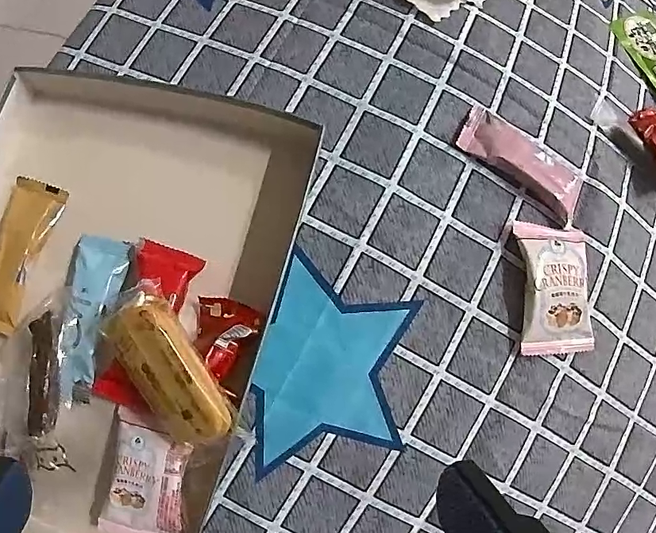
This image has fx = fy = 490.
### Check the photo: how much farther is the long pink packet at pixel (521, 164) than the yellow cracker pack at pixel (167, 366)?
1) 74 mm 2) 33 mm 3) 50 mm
1

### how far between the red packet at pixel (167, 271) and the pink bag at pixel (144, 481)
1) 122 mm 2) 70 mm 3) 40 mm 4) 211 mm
1

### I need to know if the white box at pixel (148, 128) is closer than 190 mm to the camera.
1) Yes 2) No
2

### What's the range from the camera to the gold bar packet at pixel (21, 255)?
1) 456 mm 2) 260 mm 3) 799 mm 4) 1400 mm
2

